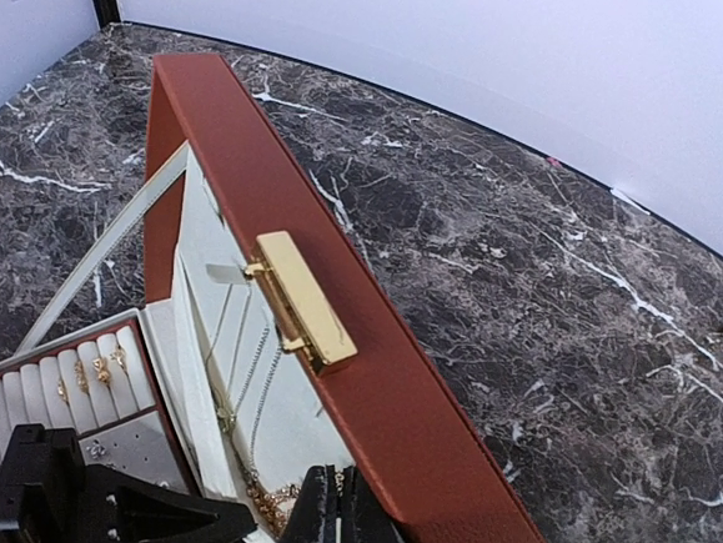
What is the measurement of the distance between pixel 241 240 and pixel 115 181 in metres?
0.353

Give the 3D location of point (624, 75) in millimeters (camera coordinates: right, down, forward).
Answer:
(292, -212, 375)

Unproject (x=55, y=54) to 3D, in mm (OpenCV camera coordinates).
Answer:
(-488, -351, 502)

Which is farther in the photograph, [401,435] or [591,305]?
[591,305]

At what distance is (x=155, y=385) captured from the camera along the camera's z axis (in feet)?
0.737

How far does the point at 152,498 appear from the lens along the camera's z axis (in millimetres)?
154

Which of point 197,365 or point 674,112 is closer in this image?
point 197,365

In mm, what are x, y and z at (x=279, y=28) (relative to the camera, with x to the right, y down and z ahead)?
(-107, -326, 503)

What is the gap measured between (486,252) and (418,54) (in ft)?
0.852

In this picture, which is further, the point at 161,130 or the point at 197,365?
the point at 197,365

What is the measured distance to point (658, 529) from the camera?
26.5cm

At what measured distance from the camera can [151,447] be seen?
206mm

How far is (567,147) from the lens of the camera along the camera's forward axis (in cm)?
48.1

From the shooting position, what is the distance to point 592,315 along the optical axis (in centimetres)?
36.6

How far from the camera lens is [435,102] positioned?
1.679ft

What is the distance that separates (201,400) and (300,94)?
382mm

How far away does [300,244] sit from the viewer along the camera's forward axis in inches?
3.98

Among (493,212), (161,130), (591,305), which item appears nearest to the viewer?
(161,130)

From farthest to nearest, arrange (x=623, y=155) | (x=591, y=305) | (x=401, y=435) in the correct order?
1. (x=623, y=155)
2. (x=591, y=305)
3. (x=401, y=435)

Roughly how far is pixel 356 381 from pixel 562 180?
457 millimetres

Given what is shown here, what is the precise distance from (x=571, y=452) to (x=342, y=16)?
1.704 feet

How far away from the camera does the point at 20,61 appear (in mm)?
444

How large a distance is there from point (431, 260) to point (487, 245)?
61 mm
